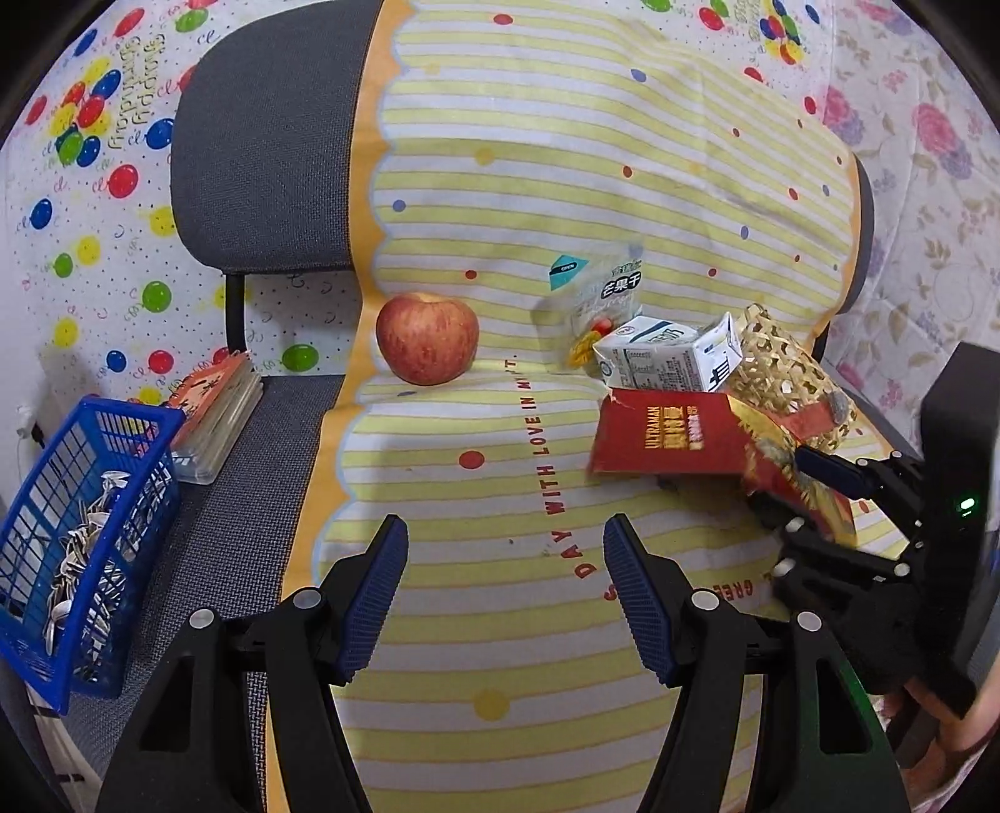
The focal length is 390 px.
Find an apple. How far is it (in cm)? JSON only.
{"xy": [425, 334], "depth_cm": 25.6}
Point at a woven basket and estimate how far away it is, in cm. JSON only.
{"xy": [779, 376], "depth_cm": 24.6}
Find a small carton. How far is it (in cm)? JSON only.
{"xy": [650, 354], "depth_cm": 25.4}
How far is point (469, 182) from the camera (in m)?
0.241
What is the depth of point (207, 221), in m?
0.217
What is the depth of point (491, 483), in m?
0.215
